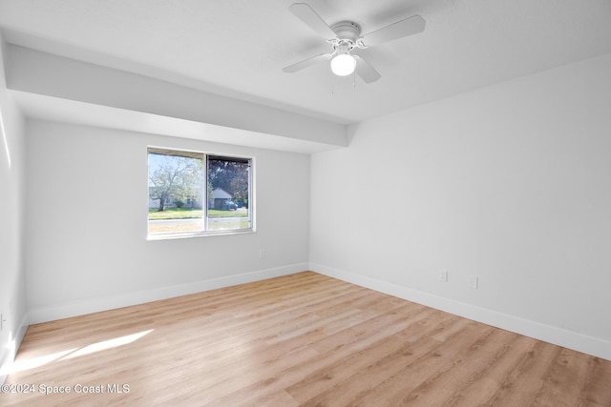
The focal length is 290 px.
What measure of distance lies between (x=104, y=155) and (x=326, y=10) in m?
2.84

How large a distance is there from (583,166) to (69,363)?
4.44m

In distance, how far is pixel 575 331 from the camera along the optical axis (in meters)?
2.44

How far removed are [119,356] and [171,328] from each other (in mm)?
529

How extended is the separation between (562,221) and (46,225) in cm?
492

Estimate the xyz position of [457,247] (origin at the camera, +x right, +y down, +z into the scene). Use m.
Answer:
(1.71, 0.49, 3.21)

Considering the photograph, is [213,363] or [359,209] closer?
[213,363]

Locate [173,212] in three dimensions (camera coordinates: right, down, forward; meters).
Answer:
(-1.76, 0.11, 3.81)

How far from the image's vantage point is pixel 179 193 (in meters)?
3.85

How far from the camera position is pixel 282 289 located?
4.02 metres

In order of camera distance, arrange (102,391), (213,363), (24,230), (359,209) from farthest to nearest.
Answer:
(359,209), (24,230), (213,363), (102,391)

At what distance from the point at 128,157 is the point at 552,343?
468 centimetres

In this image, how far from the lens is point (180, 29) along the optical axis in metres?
1.99

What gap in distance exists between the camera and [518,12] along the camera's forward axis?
5.92 feet

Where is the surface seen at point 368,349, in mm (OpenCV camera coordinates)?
(527, 1231, 2408)

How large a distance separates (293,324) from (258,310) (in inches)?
22.0

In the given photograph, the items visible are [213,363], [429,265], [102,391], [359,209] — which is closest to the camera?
[102,391]

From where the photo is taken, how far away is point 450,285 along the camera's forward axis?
3254 millimetres

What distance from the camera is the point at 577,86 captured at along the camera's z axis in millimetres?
2449

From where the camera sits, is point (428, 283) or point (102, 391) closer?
point (102, 391)

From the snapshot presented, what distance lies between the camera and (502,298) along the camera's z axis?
2.85 metres

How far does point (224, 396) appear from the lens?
5.91 feet

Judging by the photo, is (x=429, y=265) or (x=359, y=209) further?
(x=359, y=209)
